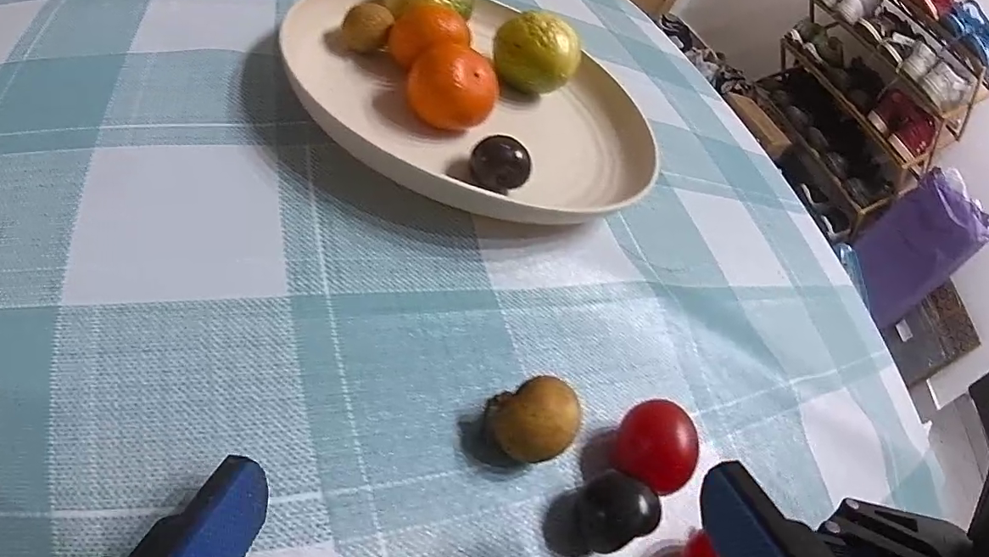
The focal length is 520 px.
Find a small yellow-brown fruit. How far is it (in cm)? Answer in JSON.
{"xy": [537, 420], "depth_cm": 14.4}
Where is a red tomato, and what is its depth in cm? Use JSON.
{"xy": [655, 443], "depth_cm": 15.6}
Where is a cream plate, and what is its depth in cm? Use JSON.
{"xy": [589, 140], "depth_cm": 27.9}
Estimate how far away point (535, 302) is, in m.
0.199
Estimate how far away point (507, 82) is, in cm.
28.0
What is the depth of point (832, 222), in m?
1.433
